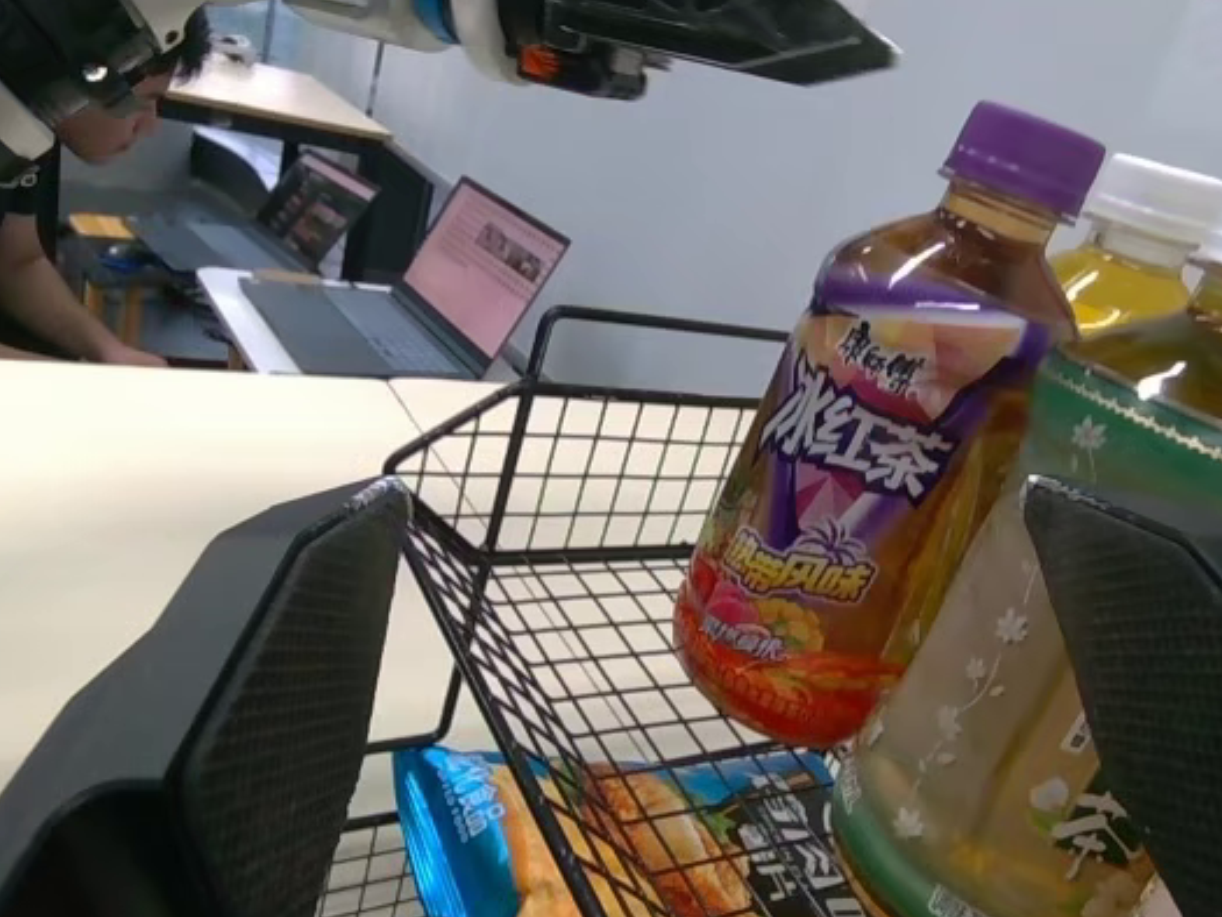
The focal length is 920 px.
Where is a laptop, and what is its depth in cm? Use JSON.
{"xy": [462, 280], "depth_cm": 123.2}
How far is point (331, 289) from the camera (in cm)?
130.3
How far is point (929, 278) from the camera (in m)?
0.182
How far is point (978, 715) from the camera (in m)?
0.162
